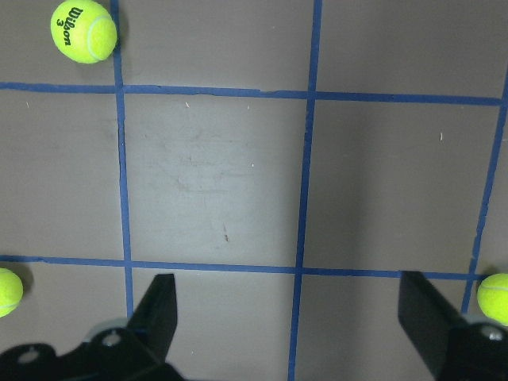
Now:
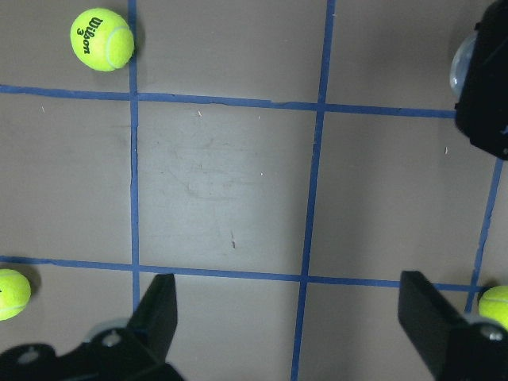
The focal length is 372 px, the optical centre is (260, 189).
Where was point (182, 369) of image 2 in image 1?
[179, 364]
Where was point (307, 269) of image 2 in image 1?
[302, 261]
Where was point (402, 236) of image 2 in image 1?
[397, 226]
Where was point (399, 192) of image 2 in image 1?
[394, 180]
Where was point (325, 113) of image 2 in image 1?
[316, 101]
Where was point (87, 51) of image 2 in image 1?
[68, 43]
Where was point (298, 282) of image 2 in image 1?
[292, 275]
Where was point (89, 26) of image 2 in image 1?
[69, 17]
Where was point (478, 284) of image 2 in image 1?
[476, 272]
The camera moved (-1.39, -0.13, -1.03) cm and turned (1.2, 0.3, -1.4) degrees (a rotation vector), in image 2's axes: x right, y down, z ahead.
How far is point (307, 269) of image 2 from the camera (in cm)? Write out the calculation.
In image 1: (302, 261)
Lens distortion: small
Corrected for the turn = (302, 261) rotated by (-1.2, -0.3, 1.4) degrees = (298, 270)
Disparity in x = 298 - 307 = -9 px, too small to triangulate
Estimated depth: about 53.2 cm
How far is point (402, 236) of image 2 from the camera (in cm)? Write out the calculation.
In image 1: (397, 226)
Lens distortion: small
Corrected for the turn = (397, 226) rotated by (-1.2, -0.3, 1.4) degrees = (394, 237)
Disparity in x = 394 - 402 = -8 px, too small to triangulate
Estimated depth: about 51.7 cm
